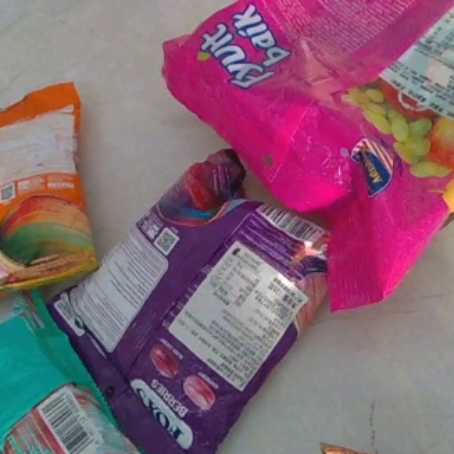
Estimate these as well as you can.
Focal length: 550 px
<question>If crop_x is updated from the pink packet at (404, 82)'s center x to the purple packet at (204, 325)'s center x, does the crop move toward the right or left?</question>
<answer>Left</answer>
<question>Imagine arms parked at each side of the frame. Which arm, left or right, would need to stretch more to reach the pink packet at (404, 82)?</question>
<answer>Left</answer>
